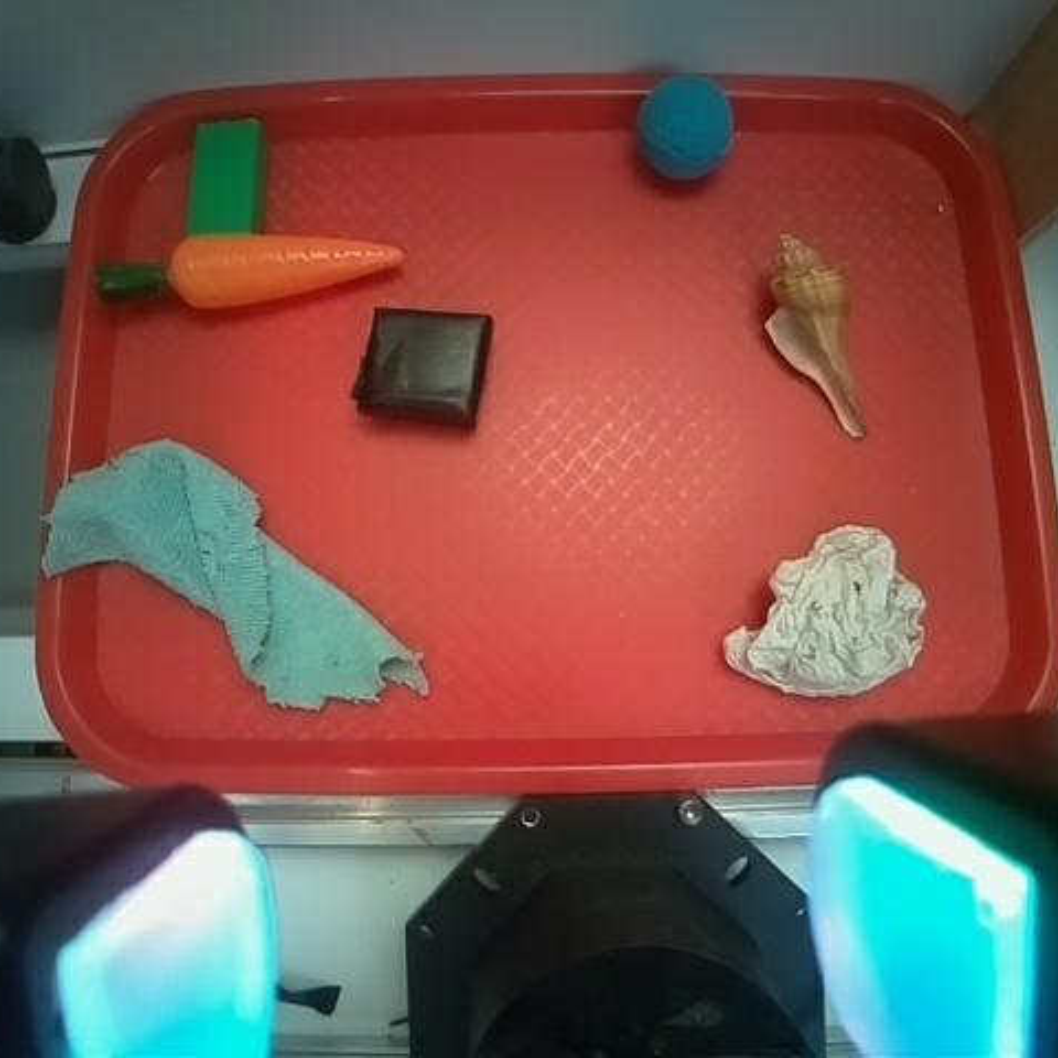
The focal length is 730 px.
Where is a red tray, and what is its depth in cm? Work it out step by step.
Pixel: (567, 552)
Endpoints: (52, 442), (1044, 426)
Size in pixels = sqrt((1044 - 52)^2 + (442 - 426)^2) = 992 px
Physical size: about 41.4 cm
Distance = focal length * physical size / size in pixels = 730 * 41.4 / 992 = 30.5 cm
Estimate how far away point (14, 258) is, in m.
0.318
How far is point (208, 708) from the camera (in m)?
0.294
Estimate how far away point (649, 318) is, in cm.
31.4
